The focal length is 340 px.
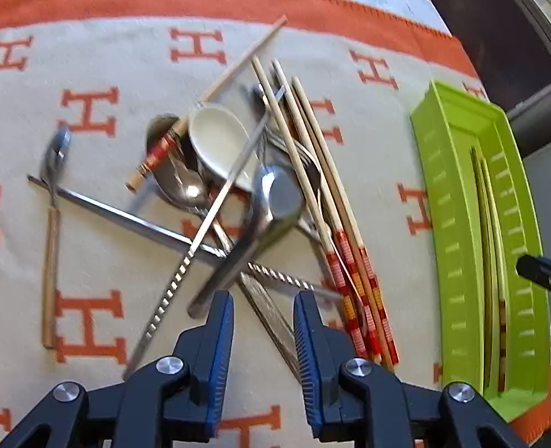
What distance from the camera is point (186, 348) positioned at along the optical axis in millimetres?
90

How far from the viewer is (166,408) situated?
68 millimetres

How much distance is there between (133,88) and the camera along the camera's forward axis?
0.23 m

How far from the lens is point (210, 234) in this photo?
21.5 centimetres

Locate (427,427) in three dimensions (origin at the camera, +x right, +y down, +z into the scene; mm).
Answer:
(38, 50, 67)

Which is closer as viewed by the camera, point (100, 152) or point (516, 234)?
point (100, 152)

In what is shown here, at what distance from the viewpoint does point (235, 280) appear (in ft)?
0.69

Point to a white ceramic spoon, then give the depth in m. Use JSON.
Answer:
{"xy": [218, 143], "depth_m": 0.215}

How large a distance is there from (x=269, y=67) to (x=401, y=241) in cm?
18.3

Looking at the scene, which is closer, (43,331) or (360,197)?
(43,331)

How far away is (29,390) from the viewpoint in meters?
0.15

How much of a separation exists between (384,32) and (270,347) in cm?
35.7

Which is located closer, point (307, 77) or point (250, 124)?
point (250, 124)

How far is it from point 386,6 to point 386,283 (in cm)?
37.1

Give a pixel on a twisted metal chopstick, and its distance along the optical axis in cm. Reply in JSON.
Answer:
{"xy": [177, 279], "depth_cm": 20.0}

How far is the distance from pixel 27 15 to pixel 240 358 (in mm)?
359

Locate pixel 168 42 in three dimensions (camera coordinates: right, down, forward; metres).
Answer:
(-0.089, -0.154, 0.250)

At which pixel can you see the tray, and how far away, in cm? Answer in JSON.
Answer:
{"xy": [442, 195], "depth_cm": 26.1}

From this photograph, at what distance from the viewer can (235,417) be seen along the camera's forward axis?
18.6cm

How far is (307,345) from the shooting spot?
93mm

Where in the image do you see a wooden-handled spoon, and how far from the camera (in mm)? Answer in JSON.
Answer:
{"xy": [53, 240], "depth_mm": 180}
